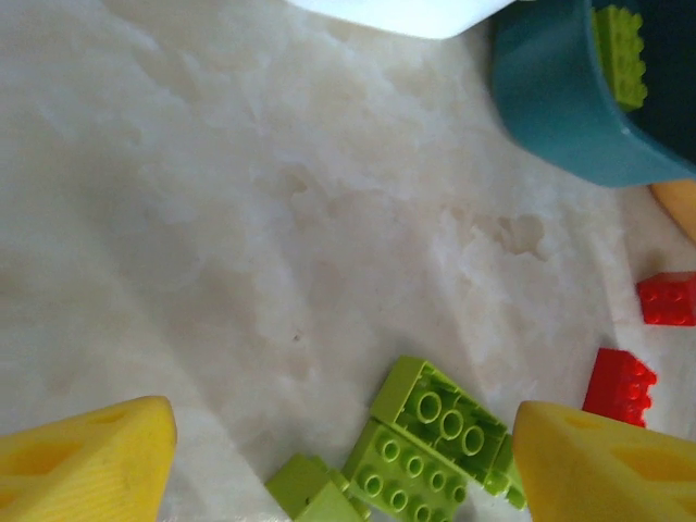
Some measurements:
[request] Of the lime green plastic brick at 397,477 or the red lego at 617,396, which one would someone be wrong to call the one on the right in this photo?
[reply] The lime green plastic brick.
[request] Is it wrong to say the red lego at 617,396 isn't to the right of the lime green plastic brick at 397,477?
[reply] Yes.
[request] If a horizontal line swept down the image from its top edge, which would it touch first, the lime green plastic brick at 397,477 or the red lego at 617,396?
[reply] The red lego.
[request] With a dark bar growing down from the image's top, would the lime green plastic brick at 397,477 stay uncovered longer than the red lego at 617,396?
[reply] Yes.
